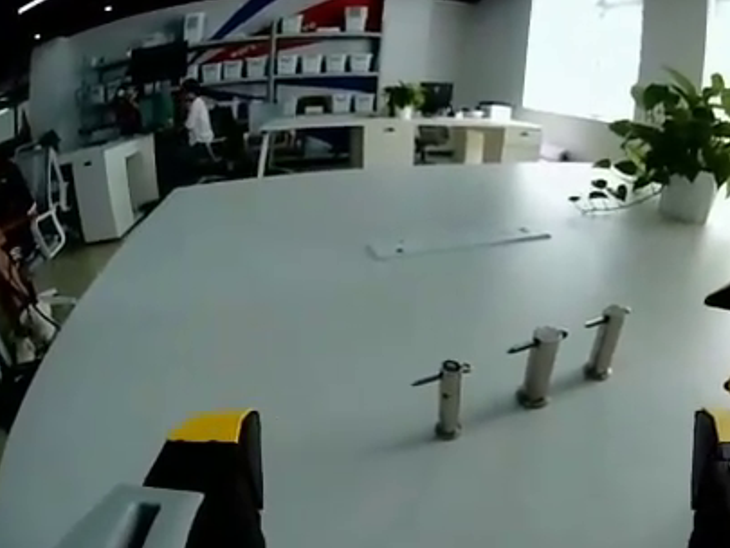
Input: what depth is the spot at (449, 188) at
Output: 0.852 metres
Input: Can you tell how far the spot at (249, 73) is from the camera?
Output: 4.594 metres
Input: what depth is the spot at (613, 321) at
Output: 0.249 metres
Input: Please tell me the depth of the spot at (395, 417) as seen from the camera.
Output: 0.268 metres
